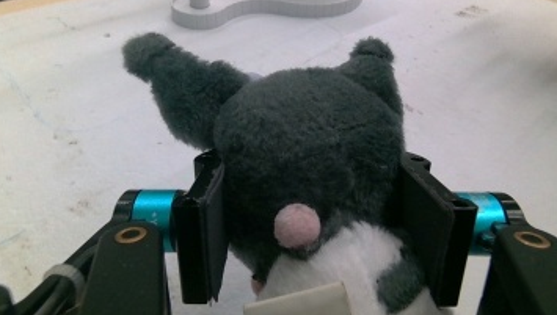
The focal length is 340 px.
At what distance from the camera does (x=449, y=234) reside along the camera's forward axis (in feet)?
0.229

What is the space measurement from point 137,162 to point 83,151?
0.038 meters

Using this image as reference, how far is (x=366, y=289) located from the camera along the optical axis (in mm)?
71

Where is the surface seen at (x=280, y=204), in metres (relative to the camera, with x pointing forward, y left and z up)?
(0.079, 0.000, -0.011)

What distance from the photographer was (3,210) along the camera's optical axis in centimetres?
18.8

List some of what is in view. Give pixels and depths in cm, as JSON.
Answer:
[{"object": "grey plush toy", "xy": [303, 141], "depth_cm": 7.9}]

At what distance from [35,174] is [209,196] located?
0.188 meters

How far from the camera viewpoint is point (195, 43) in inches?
12.69

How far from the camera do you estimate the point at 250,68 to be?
0.988ft

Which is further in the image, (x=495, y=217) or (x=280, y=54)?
(x=280, y=54)

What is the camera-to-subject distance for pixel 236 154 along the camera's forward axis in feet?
0.271

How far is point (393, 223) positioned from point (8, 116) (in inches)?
10.65

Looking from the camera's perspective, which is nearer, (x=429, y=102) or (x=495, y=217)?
(x=495, y=217)

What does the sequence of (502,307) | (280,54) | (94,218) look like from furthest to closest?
(280,54), (94,218), (502,307)

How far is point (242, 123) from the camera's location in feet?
0.273

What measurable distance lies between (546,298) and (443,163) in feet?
0.675

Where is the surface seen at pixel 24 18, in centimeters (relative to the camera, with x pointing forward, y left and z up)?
(32.7, 24.8, 13.6)

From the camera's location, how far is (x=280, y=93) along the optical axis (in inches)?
3.37
